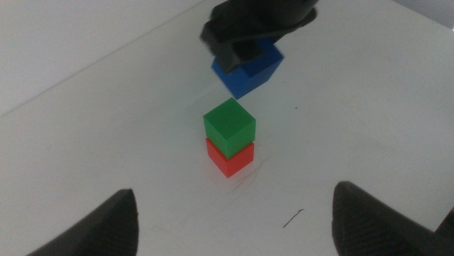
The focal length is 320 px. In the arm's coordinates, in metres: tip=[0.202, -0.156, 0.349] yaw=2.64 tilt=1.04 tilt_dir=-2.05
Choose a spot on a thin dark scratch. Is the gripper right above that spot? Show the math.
Thin dark scratch: at (300, 210)
Where the gripper would land: below the image
Error right in the image ≈ 0.076 m
Error up in the image ≈ 0.131 m
Image right, in the arm's axes = (cos(yaw), sin(yaw)) = (cos(2.64), sin(2.64)) = (-0.877, 0.481)
Image up, in the arm's axes = (-sin(yaw), cos(yaw)) = (-0.481, -0.877)
Move = error right × image right + error up × image up = 0.076 × (-0.877, 0.481) + 0.131 × (-0.481, -0.877) = (-0.130, -0.078) m
Target = tip + move = (0.202, -0.156) + (-0.130, -0.078) = (0.072, -0.234) m
Distance to move = √((-0.130)² + (-0.078)²) = 0.152 m
Lined up (within 0.02 m)? 0.152 ≥ 0.02, so no
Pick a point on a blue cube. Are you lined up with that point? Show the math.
Blue cube: at (250, 75)
Where the gripper would land: below the image
Error right in the image ≈ 0.014 m
Error up in the image ≈ 0.173 m
Image right, in the arm's axes = (cos(yaw), sin(yaw)) = (cos(2.64), sin(2.64)) = (-0.877, 0.481)
Image up, in the arm's axes = (-sin(yaw), cos(yaw)) = (-0.481, -0.877)
Move = error right × image right + error up × image up = 0.014 × (-0.877, 0.481) + 0.173 × (-0.481, -0.877) = (-0.095, -0.145) m
Target = tip + move = (0.202, -0.156) + (-0.095, -0.145) = (0.107, -0.301) m
Distance to move = √((-0.095)² + (-0.145)²) = 0.173 m
Lined up (within 0.02 m)? 0.173 ≥ 0.02, so no
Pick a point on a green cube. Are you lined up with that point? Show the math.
Green cube: at (229, 121)
Where the gripper would land: below the image
Error right in the image ≈ -0.012 m
Error up in the image ≈ 0.203 m
Image right, in the arm's axes = (cos(yaw), sin(yaw)) = (cos(2.64), sin(2.64)) = (-0.877, 0.481)
Image up, in the arm's axes = (-sin(yaw), cos(yaw)) = (-0.481, -0.877)
Move = error right × image right + error up × image up = -0.012 × (-0.877, 0.481) + 0.203 × (-0.481, -0.877) = (-0.087, -0.184) m
Target = tip + move = (0.202, -0.156) + (-0.087, -0.184) = (0.115, -0.340) m
Distance to move = √((-0.087)² + (-0.184)²) = 0.204 m
Lined up (within 0.02 m)? 0.204 ≥ 0.02, so no
